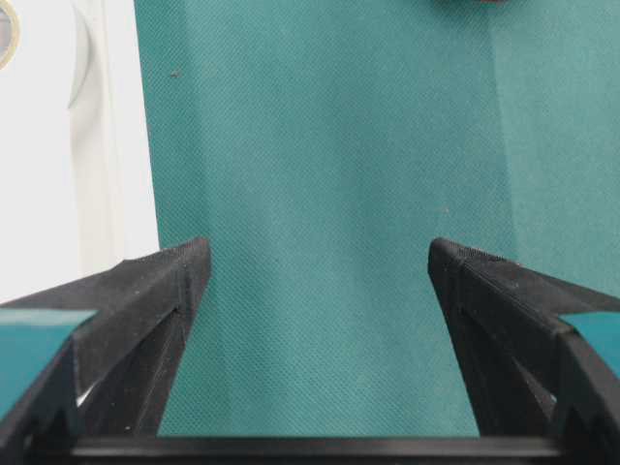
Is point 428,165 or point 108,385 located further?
point 428,165

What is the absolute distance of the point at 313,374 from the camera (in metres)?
0.227

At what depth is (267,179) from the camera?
0.783ft

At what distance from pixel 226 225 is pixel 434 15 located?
0.118 meters

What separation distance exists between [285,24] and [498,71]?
0.087 m

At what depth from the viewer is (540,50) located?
0.242 m

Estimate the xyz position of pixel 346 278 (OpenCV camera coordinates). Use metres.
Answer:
(0.017, 0.019, 0.232)

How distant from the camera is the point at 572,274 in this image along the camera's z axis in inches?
9.00

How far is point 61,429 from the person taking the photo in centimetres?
9.3

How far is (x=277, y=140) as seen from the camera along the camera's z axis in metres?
0.241

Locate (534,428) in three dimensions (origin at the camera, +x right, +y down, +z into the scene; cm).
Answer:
(4.6, 3.9, 12.0)

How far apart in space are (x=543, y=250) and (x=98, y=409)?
171mm

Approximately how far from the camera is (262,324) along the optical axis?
9.06 inches

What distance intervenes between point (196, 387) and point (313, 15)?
15.2cm

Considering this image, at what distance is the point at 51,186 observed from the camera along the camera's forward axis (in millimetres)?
240

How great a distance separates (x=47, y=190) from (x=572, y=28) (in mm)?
216

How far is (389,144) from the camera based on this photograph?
239mm

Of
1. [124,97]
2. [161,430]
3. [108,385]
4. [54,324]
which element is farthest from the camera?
[161,430]

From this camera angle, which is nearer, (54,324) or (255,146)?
(54,324)

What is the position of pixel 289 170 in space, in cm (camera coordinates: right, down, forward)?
(-0.4, -2.2, 23.9)

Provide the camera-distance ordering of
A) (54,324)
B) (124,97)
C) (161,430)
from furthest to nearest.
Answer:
(161,430)
(124,97)
(54,324)

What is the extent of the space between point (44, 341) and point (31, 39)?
0.567 ft

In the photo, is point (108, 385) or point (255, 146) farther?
point (255, 146)
